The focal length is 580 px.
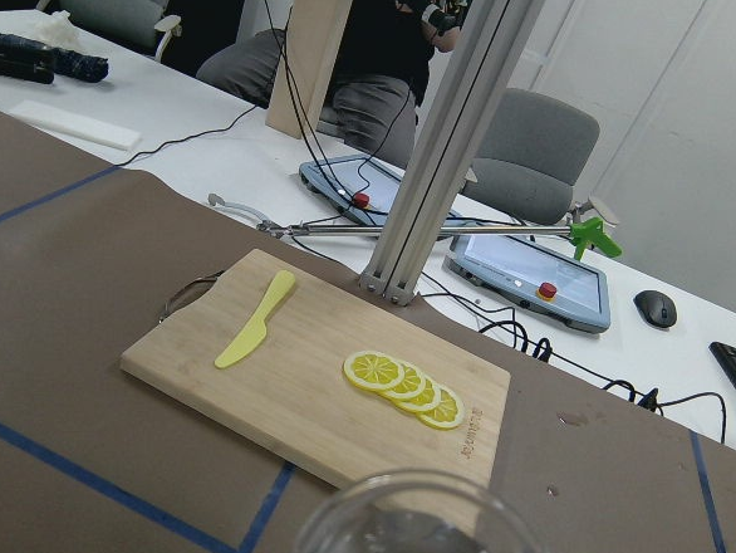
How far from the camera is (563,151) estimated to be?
82.23 inches

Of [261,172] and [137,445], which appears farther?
[261,172]

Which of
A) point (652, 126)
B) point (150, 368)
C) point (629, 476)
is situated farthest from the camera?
point (652, 126)

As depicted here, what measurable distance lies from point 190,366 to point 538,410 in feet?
1.225

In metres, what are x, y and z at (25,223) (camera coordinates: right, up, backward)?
(-0.369, 0.058, -0.619)

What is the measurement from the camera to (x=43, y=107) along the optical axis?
106.3cm

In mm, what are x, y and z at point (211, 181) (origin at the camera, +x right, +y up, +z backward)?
(-282, 171, -1044)

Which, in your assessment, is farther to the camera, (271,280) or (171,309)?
(271,280)

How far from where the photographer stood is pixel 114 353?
0.512 meters

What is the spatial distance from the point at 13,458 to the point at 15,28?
4.262ft

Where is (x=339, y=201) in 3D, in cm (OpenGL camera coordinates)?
(-5.3, 13.9, -108.1)

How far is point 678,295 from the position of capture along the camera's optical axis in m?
1.291

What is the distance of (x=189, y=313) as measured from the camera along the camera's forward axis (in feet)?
1.827

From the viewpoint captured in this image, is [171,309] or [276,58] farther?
[276,58]

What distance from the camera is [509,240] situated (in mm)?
1174

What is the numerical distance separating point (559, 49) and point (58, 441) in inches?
91.75

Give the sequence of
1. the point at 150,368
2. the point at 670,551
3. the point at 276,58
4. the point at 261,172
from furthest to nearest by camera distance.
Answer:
the point at 276,58, the point at 261,172, the point at 670,551, the point at 150,368

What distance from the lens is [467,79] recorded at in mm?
570

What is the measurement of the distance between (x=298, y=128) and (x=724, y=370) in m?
0.994

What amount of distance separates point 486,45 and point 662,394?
67.1cm

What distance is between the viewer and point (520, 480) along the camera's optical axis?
1.790 feet

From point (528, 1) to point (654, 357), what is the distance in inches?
28.97

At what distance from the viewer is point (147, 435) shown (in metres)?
0.456
